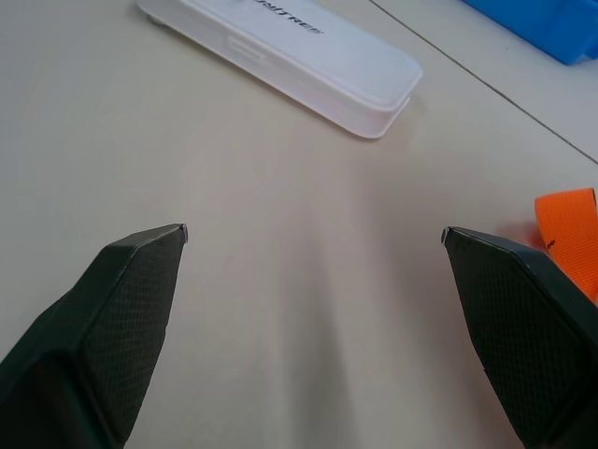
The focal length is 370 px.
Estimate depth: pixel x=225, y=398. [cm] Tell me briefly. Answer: Roughly 11.4 centimeters.
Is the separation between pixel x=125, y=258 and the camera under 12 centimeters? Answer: Yes.
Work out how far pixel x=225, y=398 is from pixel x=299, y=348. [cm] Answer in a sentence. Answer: That's roughly 3.1 centimeters.
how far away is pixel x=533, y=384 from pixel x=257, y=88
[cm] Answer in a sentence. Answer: They're about 20.3 centimeters apart.
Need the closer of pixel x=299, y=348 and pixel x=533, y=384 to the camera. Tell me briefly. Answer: pixel x=533, y=384
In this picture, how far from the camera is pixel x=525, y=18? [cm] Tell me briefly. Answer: Maybe 38.3 centimeters.
